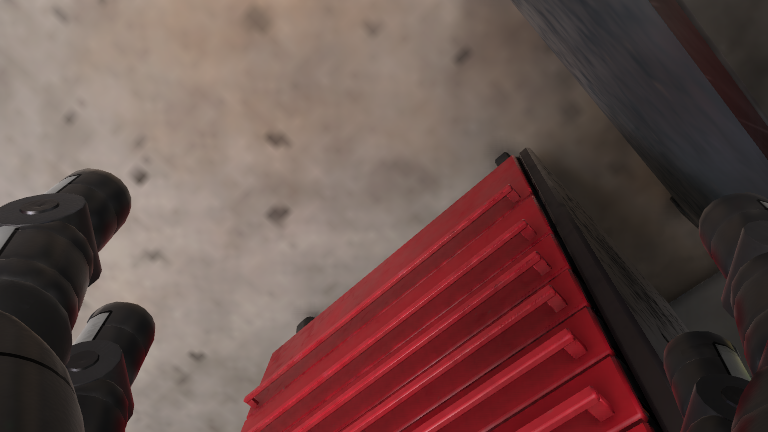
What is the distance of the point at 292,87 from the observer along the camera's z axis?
3.668ft

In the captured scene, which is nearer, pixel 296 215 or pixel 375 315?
pixel 375 315

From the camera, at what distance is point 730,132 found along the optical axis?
0.340 metres

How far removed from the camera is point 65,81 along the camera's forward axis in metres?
1.146

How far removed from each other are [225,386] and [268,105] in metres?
0.768

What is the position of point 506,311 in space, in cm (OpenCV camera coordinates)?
(14.1, 11.0, 63.0)

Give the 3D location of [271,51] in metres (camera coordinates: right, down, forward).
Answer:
(-0.225, -0.328, 1.092)

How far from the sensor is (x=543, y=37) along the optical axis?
0.870 m

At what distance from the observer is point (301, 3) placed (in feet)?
3.453

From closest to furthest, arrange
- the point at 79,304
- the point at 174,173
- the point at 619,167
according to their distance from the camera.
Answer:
the point at 79,304
the point at 619,167
the point at 174,173

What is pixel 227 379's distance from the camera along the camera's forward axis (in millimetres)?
1435

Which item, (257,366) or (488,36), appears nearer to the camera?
(488,36)

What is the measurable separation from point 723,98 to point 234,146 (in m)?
1.019

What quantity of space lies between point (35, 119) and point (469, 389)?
1.114 metres

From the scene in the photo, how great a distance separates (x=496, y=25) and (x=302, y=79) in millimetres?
395

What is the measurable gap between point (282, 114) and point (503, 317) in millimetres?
736

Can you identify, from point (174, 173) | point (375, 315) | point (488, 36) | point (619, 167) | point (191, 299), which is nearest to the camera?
point (375, 315)

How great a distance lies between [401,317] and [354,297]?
0.995ft

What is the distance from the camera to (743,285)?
93mm

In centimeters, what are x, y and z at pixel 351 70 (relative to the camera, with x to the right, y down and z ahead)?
(-6.5, -29.2, 109.6)

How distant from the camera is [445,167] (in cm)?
116.3

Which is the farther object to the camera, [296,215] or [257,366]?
[257,366]

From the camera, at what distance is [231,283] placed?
4.318ft
